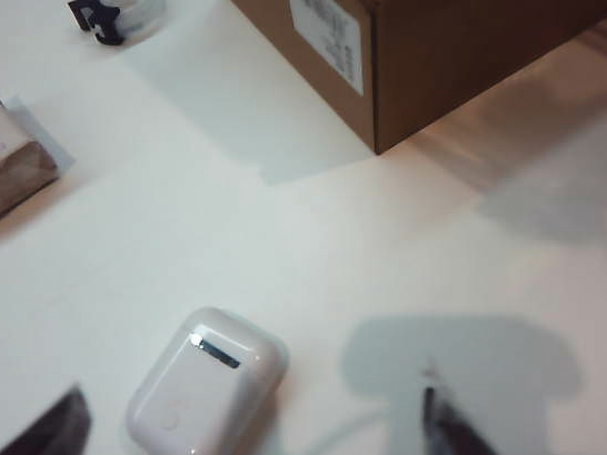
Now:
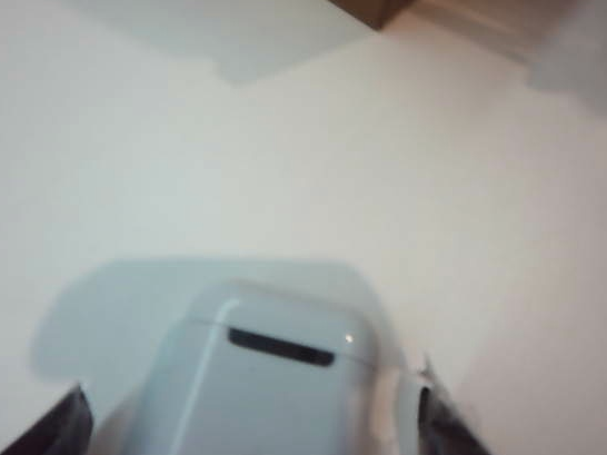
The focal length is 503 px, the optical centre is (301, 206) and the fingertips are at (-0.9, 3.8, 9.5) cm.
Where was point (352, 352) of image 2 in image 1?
[254, 365]
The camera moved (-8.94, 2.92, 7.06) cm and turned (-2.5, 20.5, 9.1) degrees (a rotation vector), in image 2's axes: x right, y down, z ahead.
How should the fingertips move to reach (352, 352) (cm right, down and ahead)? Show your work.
Match in image 1: (254, 365)
Lens distortion: small
With the camera's turn undone = (254, 365) rotated by (2.5, -20.5, -9.1) degrees = (88, 376)
Parallax in x = 88 - 352 = -264 px
Pixels from centre = 88 - 301 = -213 px
Depth = (focal length * move right - pixels from centre * move ahead) / parallax = (503 * (-8.94) - (-213) * 7.06) / (-264) = (-4496.82 - (-1503.78)) / (-264) = -2993.04 / (-264) = 11.3 cm
Right of the camera = (x - centre x) * depth / focal length = (352 - 301) * 11.3 / 503 = 1.1 cm
Down from the camera = (y - centre y) * depth / focal length = (352 - 206) * 11.3 / 503 = 3.3 cm
From the fingertips = (right, down, depth) - fingertips = (1.1, 3.3, 11.3) - (-0.9, 3.8, 9.5) = (2.0, -0.5, 1.8) cm
If I closed now, would that point be between the fingertips? no
